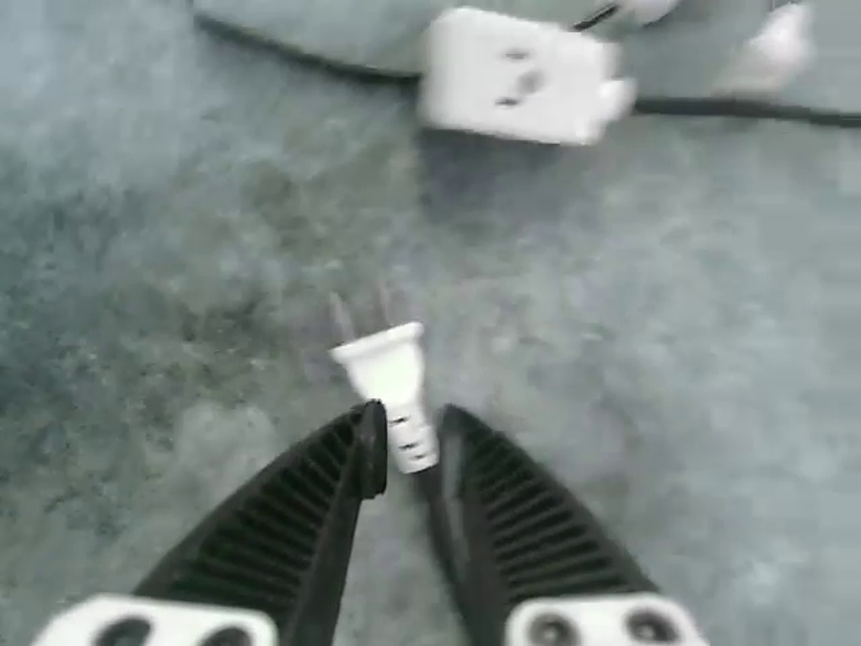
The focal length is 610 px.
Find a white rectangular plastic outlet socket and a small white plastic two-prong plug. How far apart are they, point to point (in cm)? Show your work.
White rectangular plastic outlet socket: at (518, 80), depth ≈ 16.6 cm
Small white plastic two-prong plug: at (384, 368), depth ≈ 16.3 cm
Gap in the image plane ≈ 8.7 cm
Depth gap = 16.6 - 16.3 = 0.3 cm
Straight-line distance = √(gap in the image plane² + depth gap²) = √(8.7² + 0.3²) = 8.7 cm
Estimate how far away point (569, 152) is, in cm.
19.2
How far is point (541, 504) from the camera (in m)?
0.096
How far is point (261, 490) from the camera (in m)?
0.097
